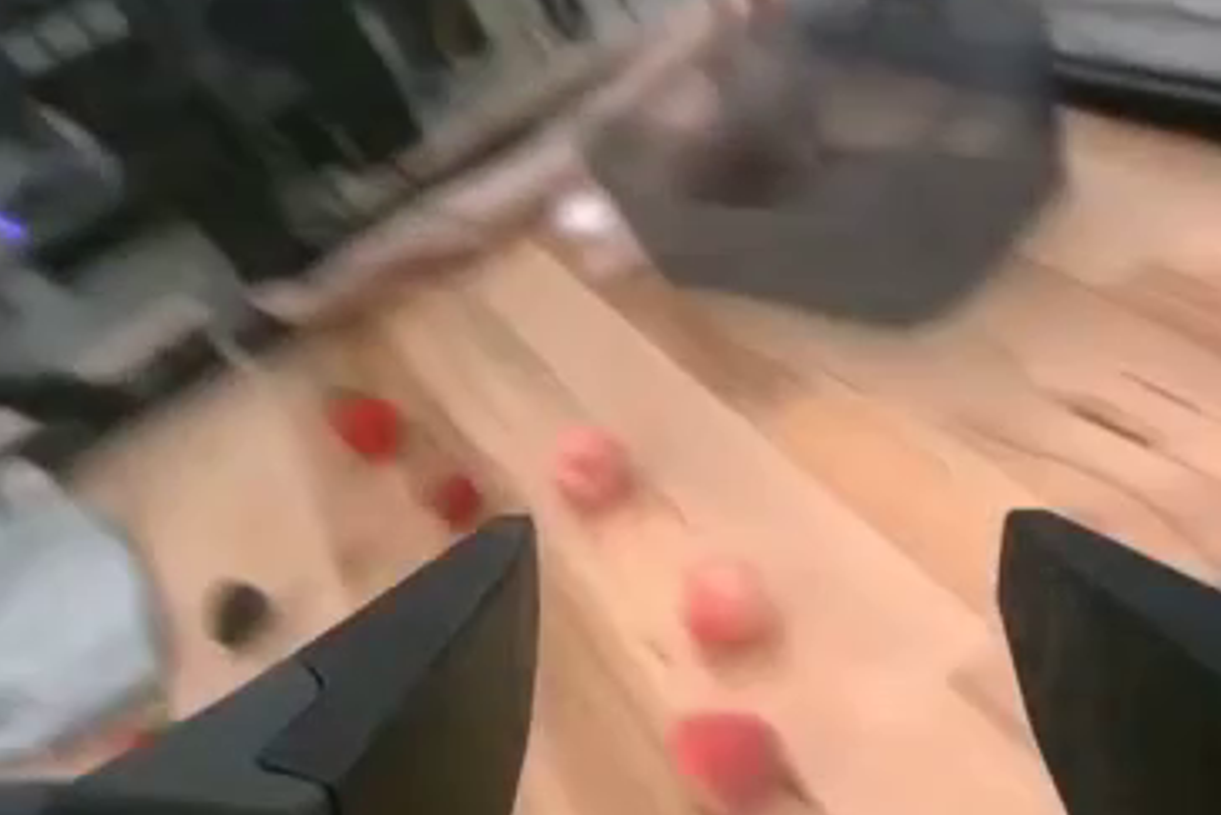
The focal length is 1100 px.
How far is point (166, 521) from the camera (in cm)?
58.1
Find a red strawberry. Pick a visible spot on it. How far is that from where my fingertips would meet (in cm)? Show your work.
Where the fingertips would meet: at (774, 554), depth ≈ 10.9 cm
Red strawberry: at (726, 746), depth ≈ 29.5 cm
Forward = object depth - fingertip depth = 29.5 - 10.9 = 18.6 cm
Right of the fingertips ≈ 0.5 cm
Down from the fingertips ≈ 8.4 cm
Total distance = √(forward² + right² + down²) = √(18.6² + 0.5² + 8.4²) = 20.4 cm
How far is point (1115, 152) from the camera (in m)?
0.476
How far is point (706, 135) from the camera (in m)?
0.570
